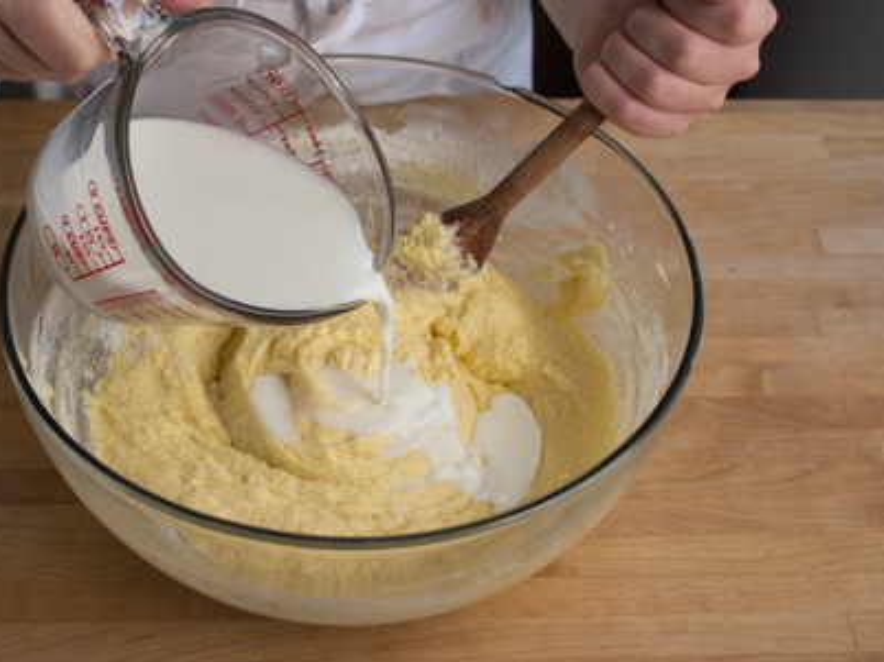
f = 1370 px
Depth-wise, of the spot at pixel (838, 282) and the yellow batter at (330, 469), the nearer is the yellow batter at (330, 469).
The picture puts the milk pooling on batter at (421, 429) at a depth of 556 mm.
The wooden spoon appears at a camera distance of 560 mm.
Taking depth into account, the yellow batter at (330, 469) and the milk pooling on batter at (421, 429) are 42 mm apart.
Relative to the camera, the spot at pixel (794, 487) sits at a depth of 563 mm.
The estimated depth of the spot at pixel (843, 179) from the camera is 678 mm.
